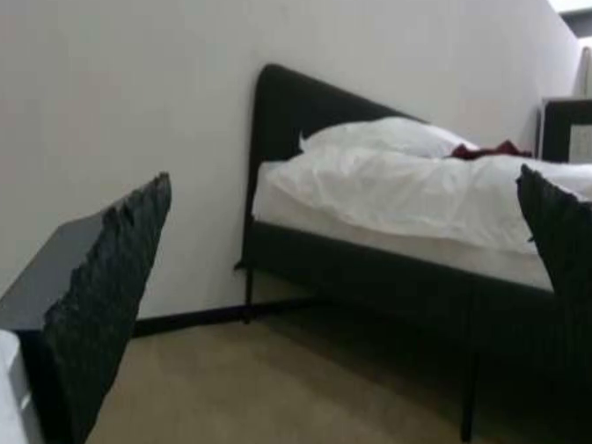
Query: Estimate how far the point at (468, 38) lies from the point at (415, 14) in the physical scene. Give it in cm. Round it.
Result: They're about 64 centimeters apart.
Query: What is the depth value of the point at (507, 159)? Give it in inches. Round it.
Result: The depth is 42 inches.
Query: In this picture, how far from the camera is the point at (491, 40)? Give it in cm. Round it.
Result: It's 306 centimeters away.
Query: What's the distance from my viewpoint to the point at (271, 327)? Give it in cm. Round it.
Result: The point at (271, 327) sits about 172 centimeters away.
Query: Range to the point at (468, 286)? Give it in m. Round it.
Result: 1.06 meters from the camera.
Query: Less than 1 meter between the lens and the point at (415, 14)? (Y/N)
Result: N
